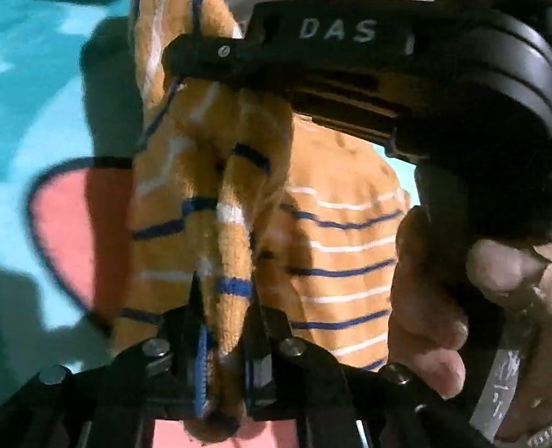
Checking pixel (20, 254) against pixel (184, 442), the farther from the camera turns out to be pixel (184, 442).
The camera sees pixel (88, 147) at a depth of 7 inches.
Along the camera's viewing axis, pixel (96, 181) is 7 inches out.
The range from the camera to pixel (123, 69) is 8 inches.
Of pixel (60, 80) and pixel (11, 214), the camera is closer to pixel (11, 214).
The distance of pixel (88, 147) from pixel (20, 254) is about 3 inches.
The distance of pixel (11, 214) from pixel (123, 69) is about 5 inches.
